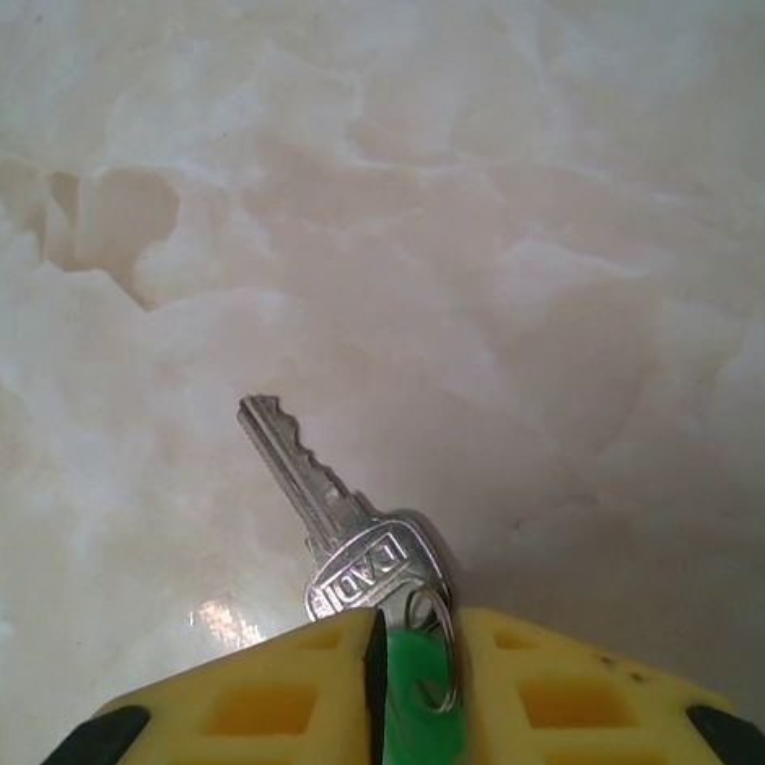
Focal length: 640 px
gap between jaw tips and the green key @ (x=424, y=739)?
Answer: around 1.5 cm
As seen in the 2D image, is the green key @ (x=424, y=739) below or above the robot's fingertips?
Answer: below
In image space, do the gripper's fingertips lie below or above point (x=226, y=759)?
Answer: above
